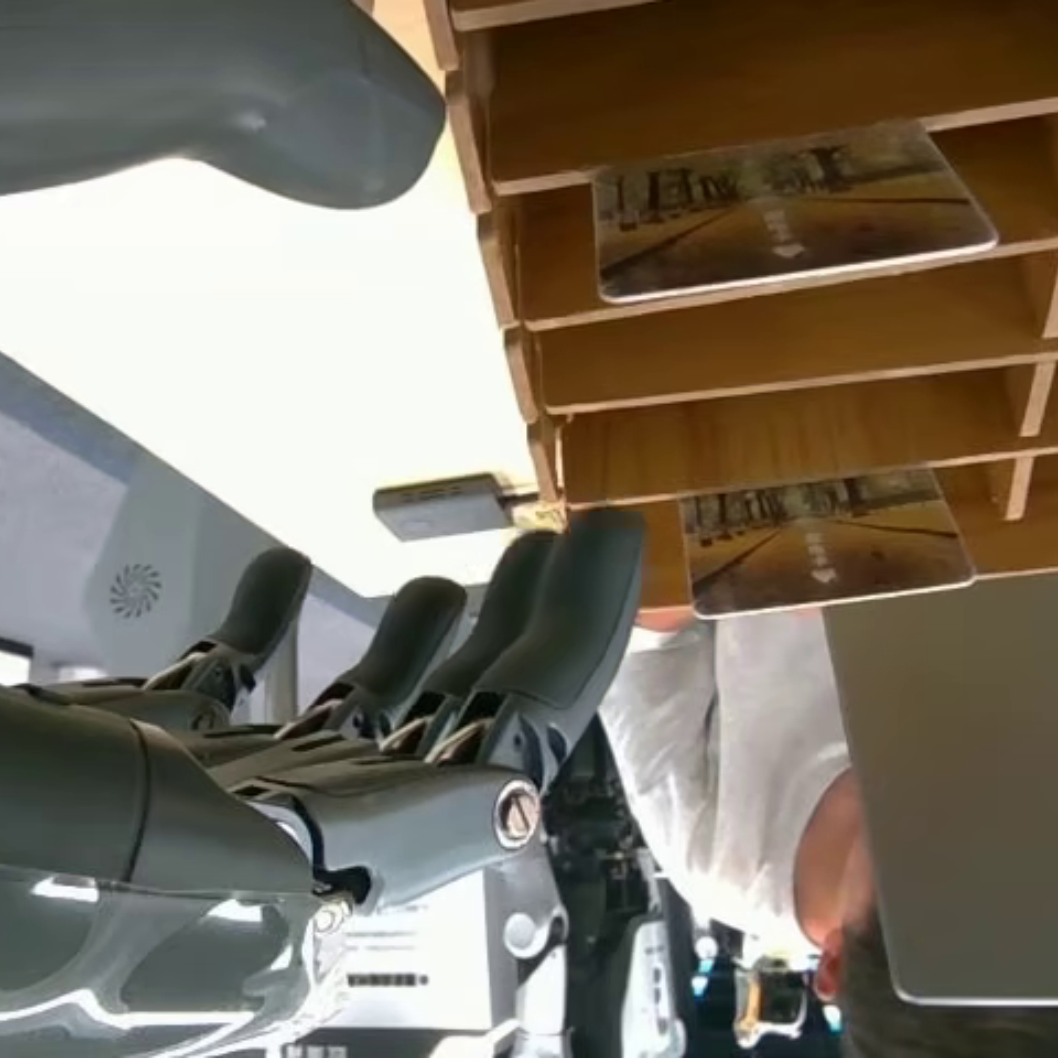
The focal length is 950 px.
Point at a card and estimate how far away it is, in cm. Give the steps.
Location: (854, 538)
Edges: (689, 559), (955, 525)
Apparent span = sqrt((955 - 689)**2 + (559 - 525)**2) = 268 px
Physical span ~ 5.3 cm
Depth = focal length * physical span / apparent span = 950 * 5.3 / 268 = 18.8 cm
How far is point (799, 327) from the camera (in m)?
0.192
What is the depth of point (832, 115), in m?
0.154
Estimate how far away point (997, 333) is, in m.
0.183
